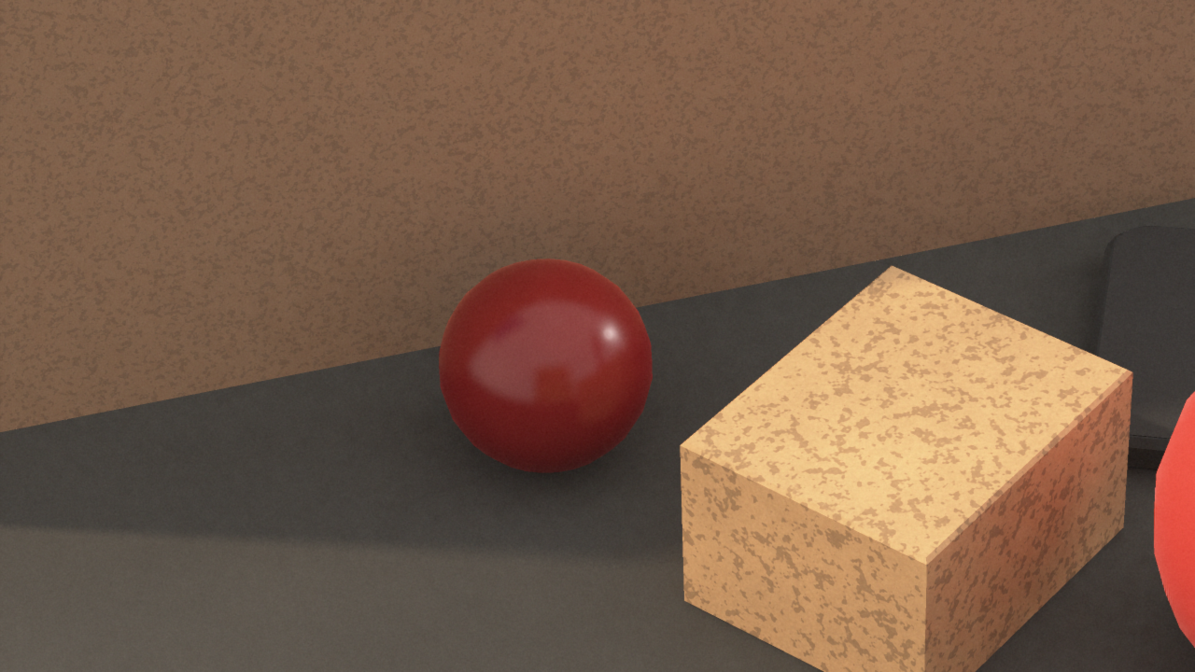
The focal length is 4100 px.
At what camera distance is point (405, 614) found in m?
0.795

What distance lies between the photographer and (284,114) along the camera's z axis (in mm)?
814

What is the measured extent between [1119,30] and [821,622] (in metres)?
0.161

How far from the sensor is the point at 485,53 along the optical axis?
0.818 m

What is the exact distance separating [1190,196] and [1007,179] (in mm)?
45

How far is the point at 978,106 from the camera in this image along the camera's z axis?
33.85 inches

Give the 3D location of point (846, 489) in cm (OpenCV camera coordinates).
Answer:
(4.6, 2.8, 75.7)

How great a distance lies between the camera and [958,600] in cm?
75.8

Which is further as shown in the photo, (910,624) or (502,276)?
(502,276)

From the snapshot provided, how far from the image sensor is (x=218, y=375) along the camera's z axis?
84.9 centimetres

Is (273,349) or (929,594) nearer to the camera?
(929,594)

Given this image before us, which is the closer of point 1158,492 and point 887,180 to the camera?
point 1158,492

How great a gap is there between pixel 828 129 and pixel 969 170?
0.118 feet

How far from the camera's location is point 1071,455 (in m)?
0.774

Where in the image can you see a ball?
[545, 365]

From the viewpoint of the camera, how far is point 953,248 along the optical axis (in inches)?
34.65

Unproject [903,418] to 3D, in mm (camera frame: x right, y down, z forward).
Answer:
(58, 16, 772)
